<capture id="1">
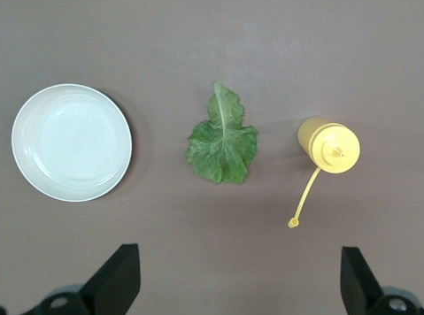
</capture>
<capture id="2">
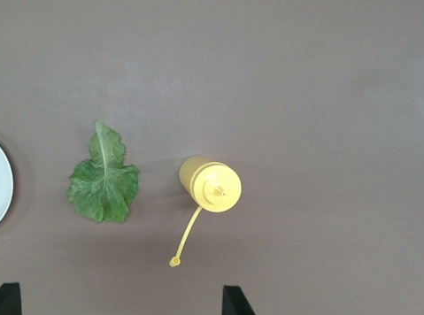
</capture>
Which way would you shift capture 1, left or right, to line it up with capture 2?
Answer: left
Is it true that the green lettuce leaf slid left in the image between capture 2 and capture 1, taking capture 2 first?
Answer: no
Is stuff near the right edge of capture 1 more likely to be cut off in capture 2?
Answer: no
